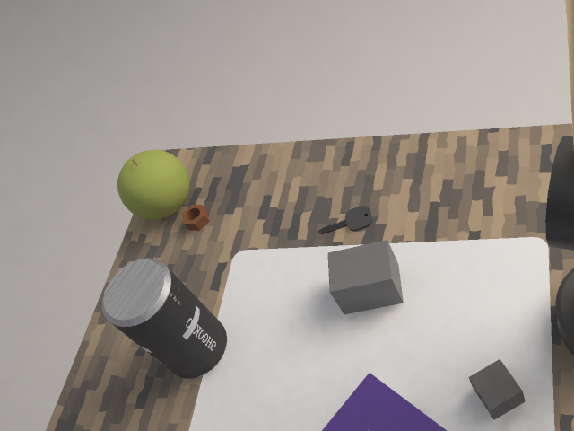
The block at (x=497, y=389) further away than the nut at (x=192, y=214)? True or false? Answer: False
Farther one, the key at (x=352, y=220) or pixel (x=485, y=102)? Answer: Pixel (x=485, y=102)
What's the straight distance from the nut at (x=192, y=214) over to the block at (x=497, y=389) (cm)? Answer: About 39.6 centimetres
